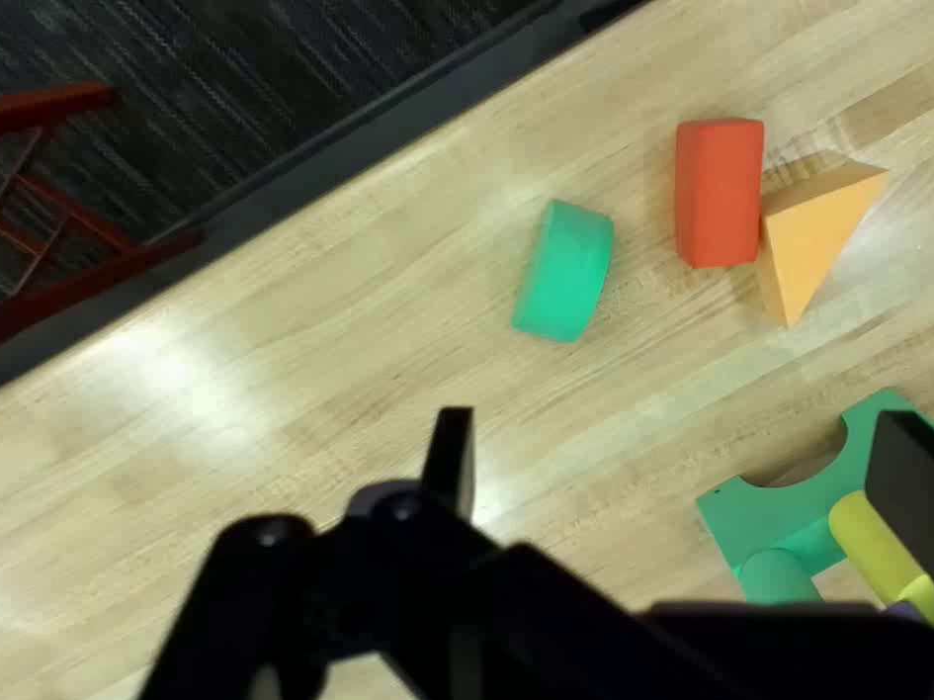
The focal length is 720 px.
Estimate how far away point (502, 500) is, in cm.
49.0
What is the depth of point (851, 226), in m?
0.403
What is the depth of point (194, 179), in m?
1.344
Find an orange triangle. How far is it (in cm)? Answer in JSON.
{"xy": [814, 211], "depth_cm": 39.6}
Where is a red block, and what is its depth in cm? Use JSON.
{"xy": [719, 144], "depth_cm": 37.6}
